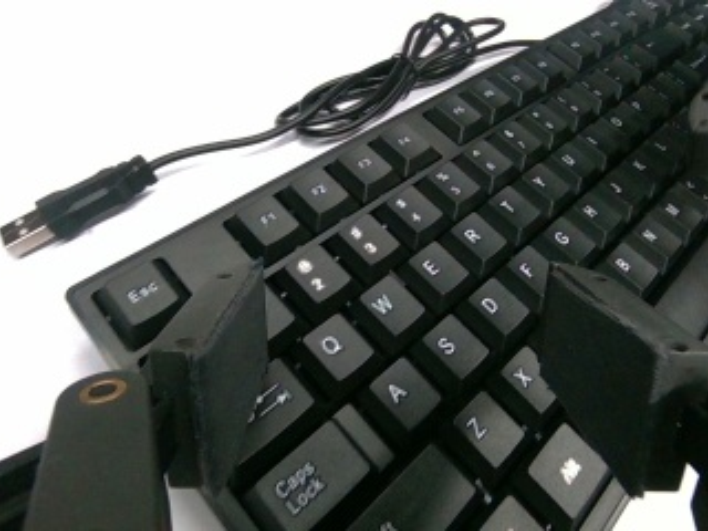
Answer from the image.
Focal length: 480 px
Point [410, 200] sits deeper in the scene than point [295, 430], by 3.9cm.
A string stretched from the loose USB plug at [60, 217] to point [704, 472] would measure 16.0cm.
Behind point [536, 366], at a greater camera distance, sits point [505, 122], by 5.8cm.
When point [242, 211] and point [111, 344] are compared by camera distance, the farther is point [242, 211].
